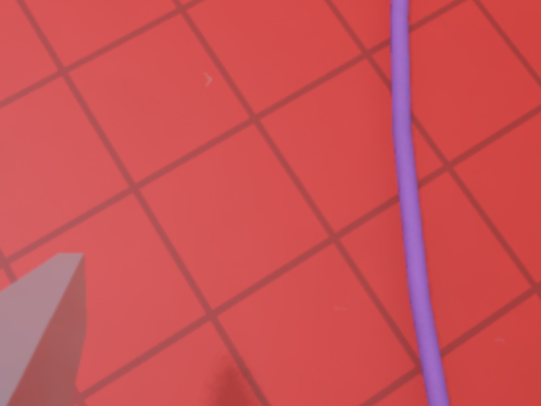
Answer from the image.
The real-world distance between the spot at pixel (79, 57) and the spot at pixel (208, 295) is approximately 3.4 inches.
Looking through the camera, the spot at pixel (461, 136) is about 11.4 inches away.
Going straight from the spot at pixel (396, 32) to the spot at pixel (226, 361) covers 4.8 inches.
